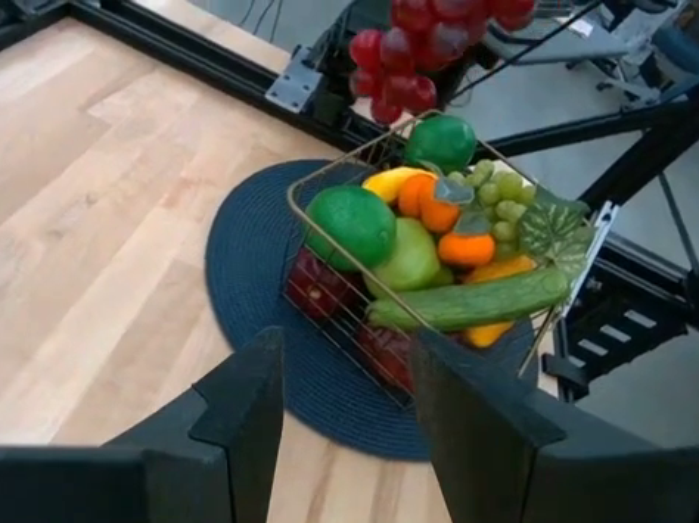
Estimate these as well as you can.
Query: Horizontally speaking, is the cucumber at column 468, row 299 right of the tool tip? Yes or no?
Result: Yes
Query: What forward advance puts the fingertips level with the cucumber at column 468, row 299? Give it in meters.
Result: 0.239 meters forward.
